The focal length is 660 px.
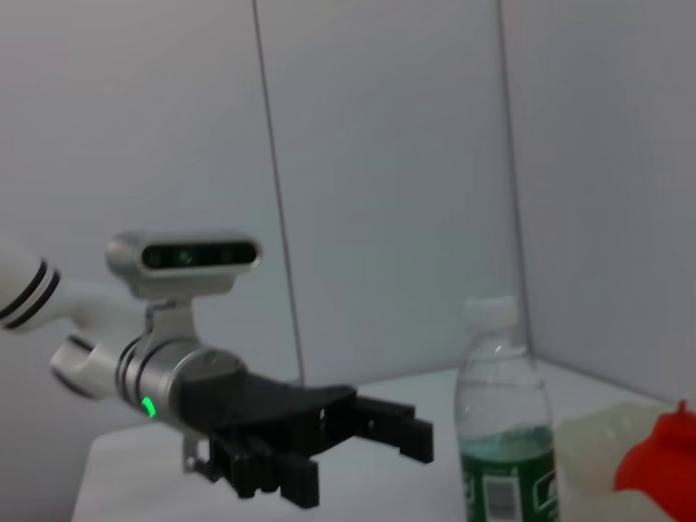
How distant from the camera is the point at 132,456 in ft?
2.316

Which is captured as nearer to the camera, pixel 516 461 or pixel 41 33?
pixel 516 461

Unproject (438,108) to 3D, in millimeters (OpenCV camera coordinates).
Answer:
(116, -214, 915)

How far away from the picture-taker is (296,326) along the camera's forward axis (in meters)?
0.873

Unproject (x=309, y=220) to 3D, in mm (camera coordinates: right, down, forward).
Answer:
(-61, -56, 868)

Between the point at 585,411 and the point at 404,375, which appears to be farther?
the point at 404,375

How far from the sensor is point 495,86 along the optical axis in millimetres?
940

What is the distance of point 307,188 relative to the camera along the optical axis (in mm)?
864

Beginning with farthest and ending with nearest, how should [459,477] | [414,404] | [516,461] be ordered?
[414,404] > [459,477] > [516,461]

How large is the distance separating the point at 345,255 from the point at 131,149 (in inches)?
11.77

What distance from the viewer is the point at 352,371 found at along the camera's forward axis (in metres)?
0.902

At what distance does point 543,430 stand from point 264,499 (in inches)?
10.59

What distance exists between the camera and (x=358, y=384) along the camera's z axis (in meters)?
0.902

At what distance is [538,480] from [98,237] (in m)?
0.597

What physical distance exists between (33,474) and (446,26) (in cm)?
77.5

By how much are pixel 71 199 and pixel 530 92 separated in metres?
0.598

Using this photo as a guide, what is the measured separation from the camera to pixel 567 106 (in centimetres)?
81.5

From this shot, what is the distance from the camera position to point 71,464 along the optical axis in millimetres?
794

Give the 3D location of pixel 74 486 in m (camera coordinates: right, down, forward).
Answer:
(-0.335, 0.268, 0.793)

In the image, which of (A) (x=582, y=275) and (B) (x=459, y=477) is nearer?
(B) (x=459, y=477)

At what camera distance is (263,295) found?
0.857m

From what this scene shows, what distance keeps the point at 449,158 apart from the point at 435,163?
0.023 meters

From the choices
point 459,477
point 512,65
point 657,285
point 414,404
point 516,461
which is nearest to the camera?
point 516,461
